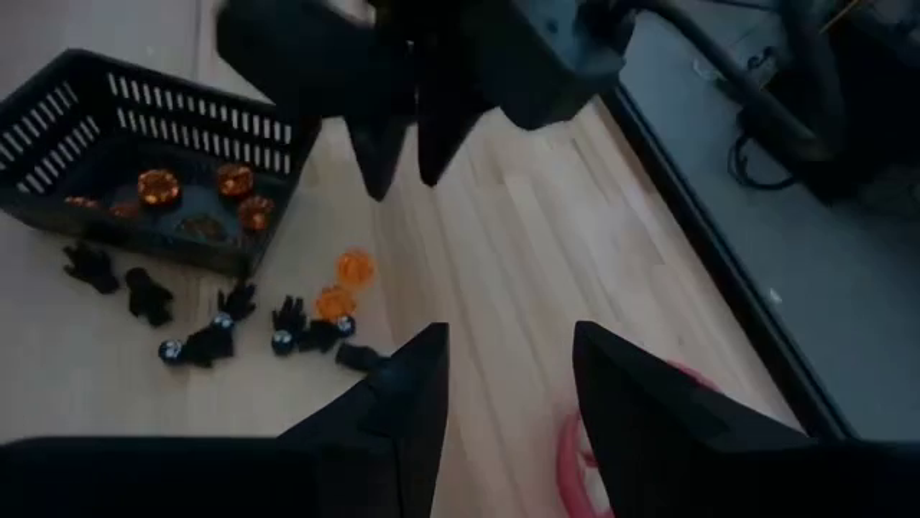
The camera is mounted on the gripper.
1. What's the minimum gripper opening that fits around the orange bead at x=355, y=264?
2.4 centimeters
